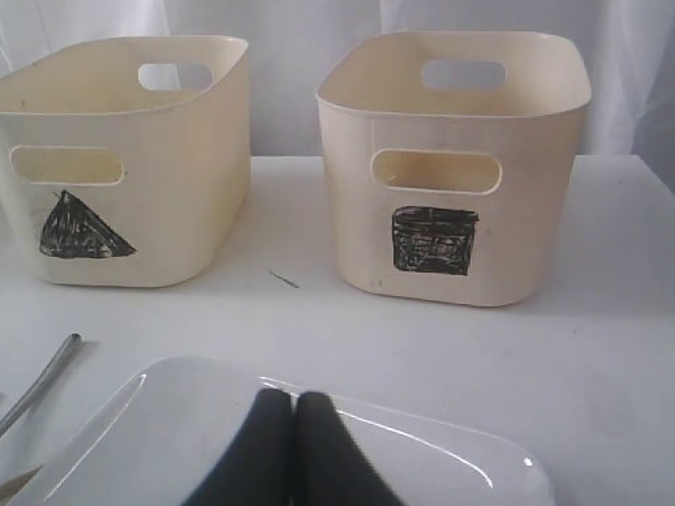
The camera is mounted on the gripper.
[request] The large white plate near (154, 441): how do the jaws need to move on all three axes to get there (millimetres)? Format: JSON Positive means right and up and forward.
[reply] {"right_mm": -71, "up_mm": -134, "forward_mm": 188}
